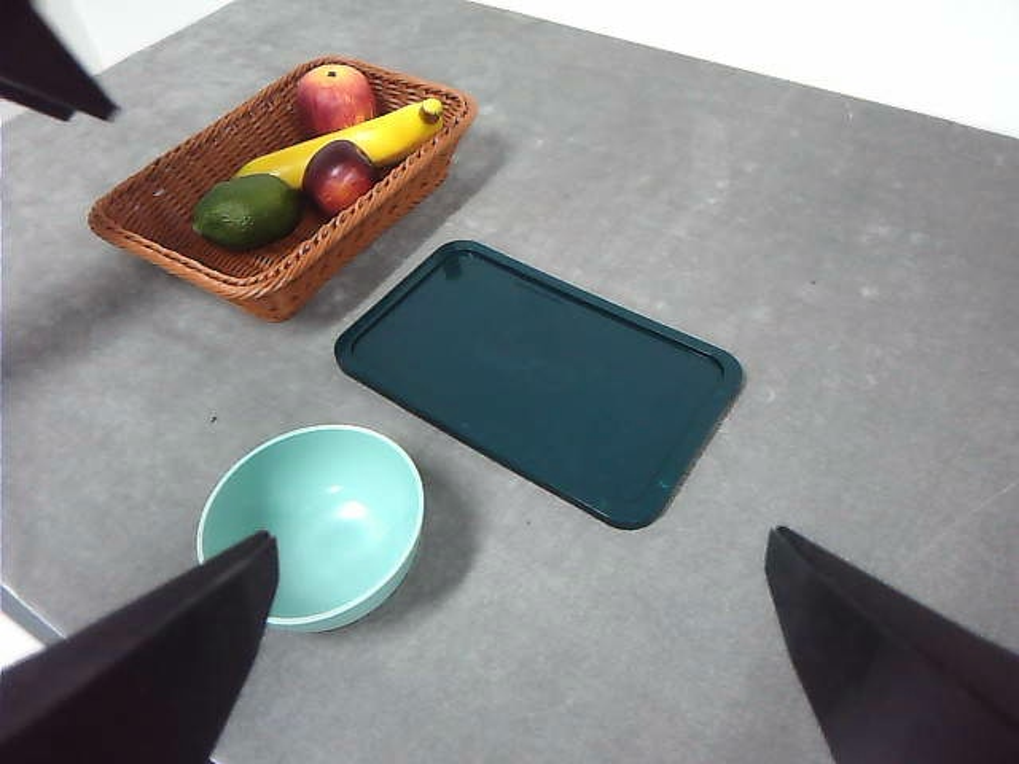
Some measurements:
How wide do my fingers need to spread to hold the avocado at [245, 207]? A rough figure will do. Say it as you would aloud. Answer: fifty-nine millimetres
